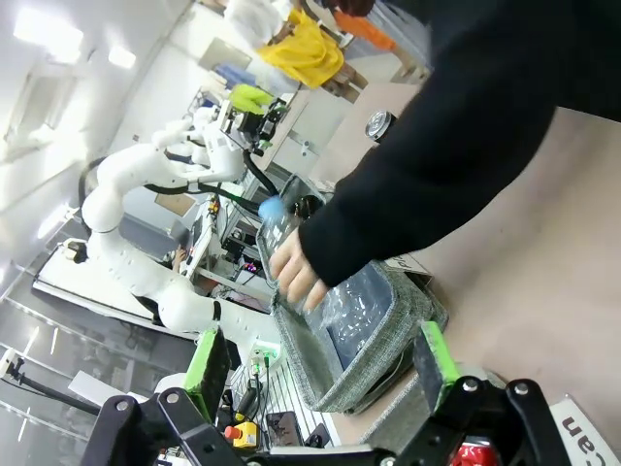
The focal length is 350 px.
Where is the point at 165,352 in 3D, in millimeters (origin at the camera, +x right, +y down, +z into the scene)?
(-1704, 1319, 3734)

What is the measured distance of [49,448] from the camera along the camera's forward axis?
2.091 meters

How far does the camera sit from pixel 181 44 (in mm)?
4929

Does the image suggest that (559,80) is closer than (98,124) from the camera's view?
Yes

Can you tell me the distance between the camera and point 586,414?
0.746 ft

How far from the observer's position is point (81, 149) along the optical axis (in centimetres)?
360.4

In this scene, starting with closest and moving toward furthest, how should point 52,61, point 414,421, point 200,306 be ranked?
1. point 414,421
2. point 200,306
3. point 52,61

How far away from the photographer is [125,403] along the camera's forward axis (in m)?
0.100

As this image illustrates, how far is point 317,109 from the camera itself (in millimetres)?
2327

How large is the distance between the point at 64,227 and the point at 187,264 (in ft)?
9.544

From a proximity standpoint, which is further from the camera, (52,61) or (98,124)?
(98,124)

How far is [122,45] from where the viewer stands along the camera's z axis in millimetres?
3233

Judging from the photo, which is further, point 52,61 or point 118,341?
point 118,341

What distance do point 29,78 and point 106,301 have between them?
2.460 m

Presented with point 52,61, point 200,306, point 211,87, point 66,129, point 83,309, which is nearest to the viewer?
point 200,306

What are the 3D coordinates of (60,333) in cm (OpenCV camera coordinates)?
(-267.2, 99.6, 299.0)

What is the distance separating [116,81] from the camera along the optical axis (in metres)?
3.660

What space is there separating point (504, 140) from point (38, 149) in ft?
11.513

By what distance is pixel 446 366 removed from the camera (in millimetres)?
119

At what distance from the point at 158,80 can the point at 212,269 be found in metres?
4.235

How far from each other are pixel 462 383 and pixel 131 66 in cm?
509.8

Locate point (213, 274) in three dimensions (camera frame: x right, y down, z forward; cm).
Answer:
(-64.0, 22.5, 225.2)

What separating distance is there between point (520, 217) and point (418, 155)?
0.199m
